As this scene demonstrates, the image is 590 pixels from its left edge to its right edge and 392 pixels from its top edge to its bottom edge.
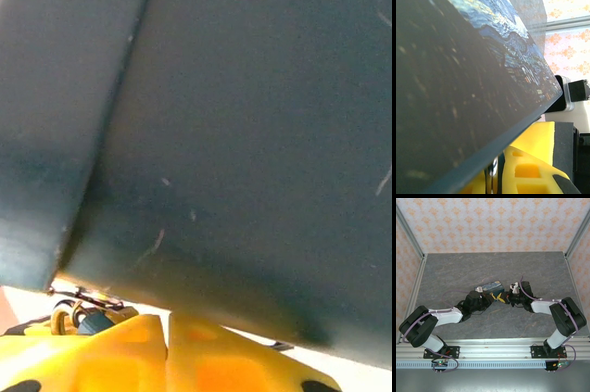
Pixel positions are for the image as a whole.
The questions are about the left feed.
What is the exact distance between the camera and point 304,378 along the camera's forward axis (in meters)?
0.07

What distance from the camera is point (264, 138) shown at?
6.4cm

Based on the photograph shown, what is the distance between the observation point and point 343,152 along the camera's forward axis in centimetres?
6.7

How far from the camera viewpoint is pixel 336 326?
0.07m

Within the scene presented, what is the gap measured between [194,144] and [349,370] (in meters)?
0.17

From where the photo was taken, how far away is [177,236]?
6.3 centimetres

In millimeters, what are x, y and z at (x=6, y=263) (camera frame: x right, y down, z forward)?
(-28, 10, 61)

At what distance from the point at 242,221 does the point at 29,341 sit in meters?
0.10

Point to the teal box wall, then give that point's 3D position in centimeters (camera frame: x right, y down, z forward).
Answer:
(285, 134), at (1.3, -0.9, 6.5)

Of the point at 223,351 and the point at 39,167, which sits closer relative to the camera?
the point at 39,167

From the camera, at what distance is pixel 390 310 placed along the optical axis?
0.231 ft

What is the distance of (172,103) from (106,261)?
0.03 m

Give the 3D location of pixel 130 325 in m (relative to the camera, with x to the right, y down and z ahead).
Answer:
(-0.013, 0.025, 0.084)

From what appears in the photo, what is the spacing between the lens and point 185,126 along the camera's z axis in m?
0.06

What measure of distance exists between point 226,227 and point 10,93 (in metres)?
0.04

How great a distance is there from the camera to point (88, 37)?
0.06 metres
